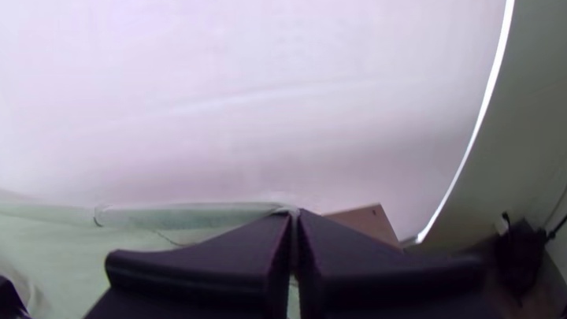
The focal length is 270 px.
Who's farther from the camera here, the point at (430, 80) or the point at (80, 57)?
That's the point at (430, 80).

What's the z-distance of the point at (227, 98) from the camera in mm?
The point at (227, 98) sits about 367mm away.

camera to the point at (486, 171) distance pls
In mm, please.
Roughly 634mm.

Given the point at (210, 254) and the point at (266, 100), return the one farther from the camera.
The point at (266, 100) is the more distant one.

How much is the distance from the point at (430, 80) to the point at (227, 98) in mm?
approx 337mm

